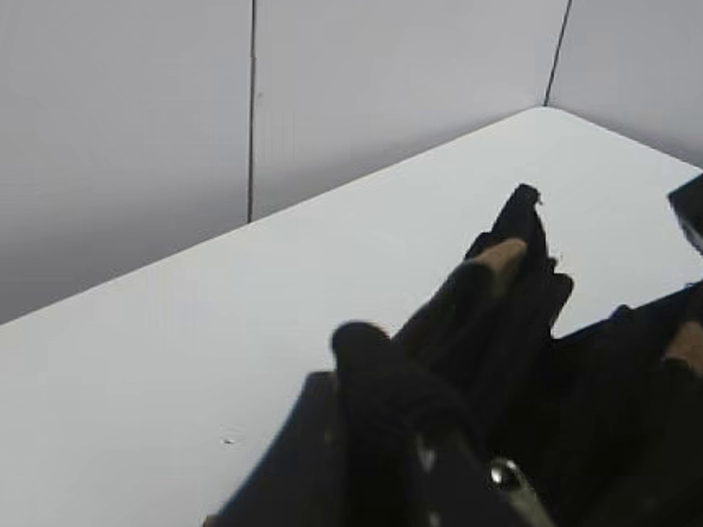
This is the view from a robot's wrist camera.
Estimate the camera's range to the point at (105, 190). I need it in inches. 22.1 in
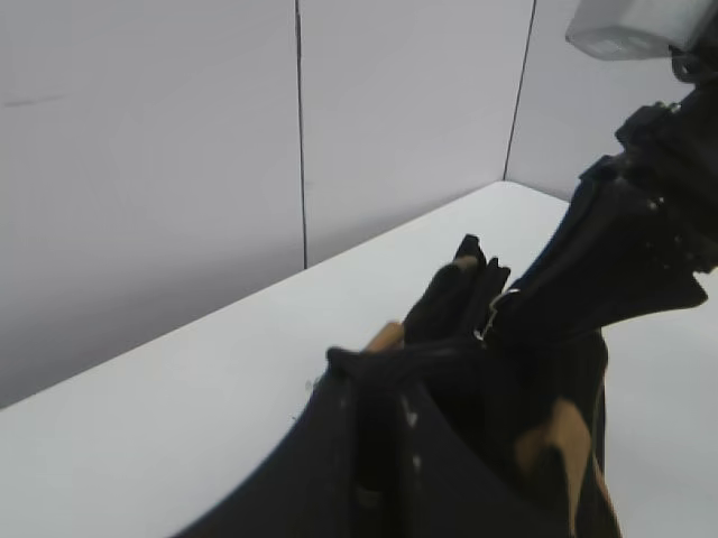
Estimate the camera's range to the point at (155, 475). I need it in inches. 16.1 in
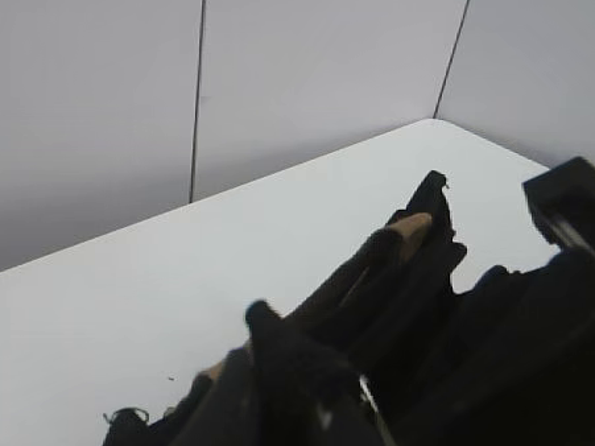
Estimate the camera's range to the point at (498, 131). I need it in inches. 32.2 in
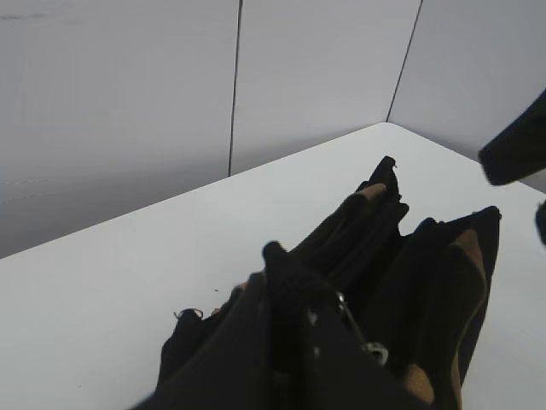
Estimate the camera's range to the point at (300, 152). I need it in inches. 27.2 in
